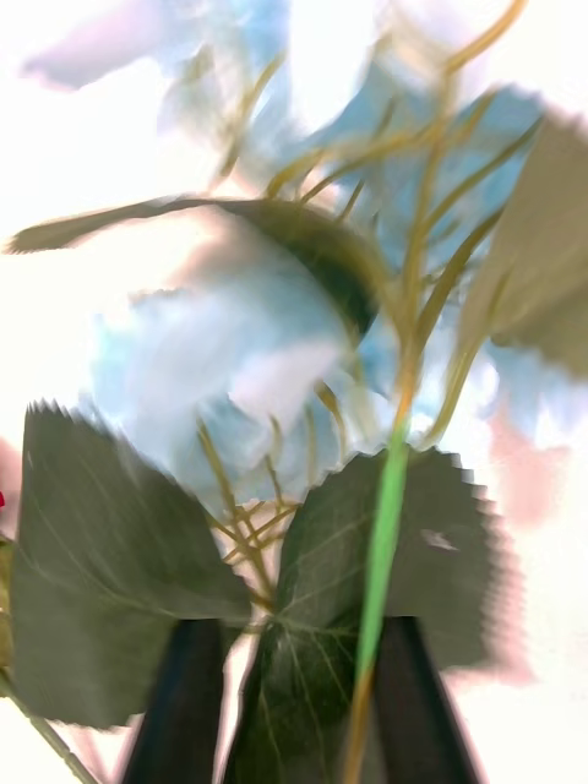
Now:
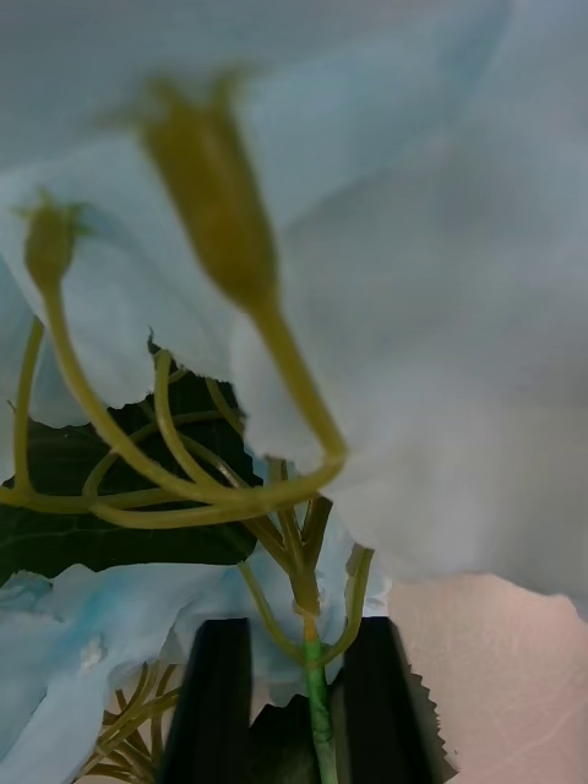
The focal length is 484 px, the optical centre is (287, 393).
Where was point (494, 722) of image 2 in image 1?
out of view
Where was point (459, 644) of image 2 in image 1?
out of view
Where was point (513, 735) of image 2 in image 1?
out of view
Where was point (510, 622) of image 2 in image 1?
out of view
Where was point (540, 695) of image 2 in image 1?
out of view
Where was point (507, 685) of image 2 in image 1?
out of view
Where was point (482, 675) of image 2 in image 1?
out of view
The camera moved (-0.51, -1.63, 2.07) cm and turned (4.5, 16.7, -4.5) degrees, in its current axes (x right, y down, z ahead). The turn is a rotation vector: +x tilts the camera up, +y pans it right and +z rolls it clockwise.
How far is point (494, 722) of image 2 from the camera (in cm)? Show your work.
In image 1: out of view, so can't triangulate
Depth by eye ≈ 14.6 cm
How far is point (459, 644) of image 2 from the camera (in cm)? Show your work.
In image 1: out of view, so can't triangulate
Depth by eye ≈ 14.4 cm
